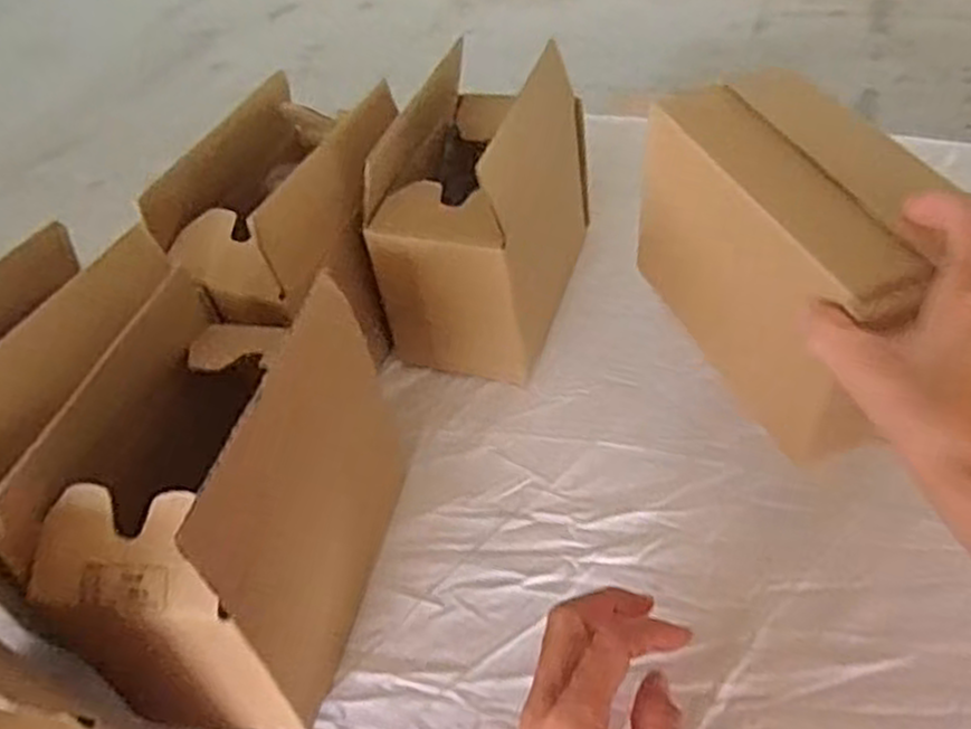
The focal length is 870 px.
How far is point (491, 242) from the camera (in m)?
0.551
